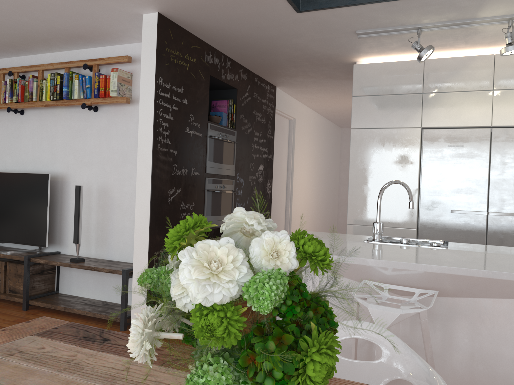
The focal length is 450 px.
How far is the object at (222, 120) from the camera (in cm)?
443.7
